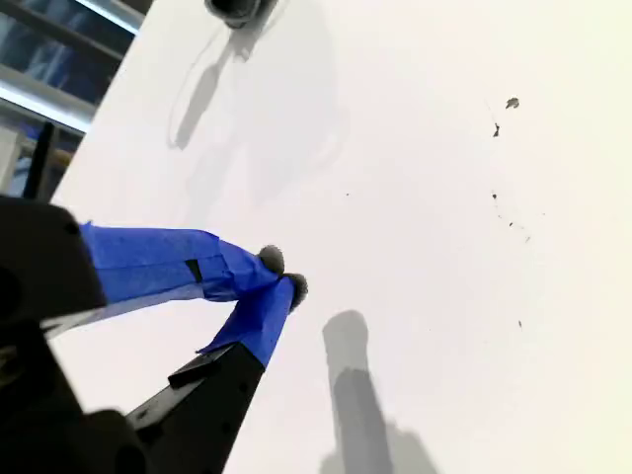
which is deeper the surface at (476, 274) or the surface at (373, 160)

Measured from the camera, the farther of the surface at (476, 274) and the surface at (373, 160) is the surface at (373, 160).

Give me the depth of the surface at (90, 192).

From the lens, the surface at (90, 192) is about 499 millimetres away.

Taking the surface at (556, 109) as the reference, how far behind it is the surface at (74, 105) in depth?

With the surface at (556, 109) set to zero depth, the surface at (74, 105) sits at 1830 millimetres.

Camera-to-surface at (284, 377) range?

Relative to the camera, the surface at (284, 377) sits at a depth of 162 millimetres.

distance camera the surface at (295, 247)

In this image, the depth of the surface at (295, 247) is roughly 181 millimetres.

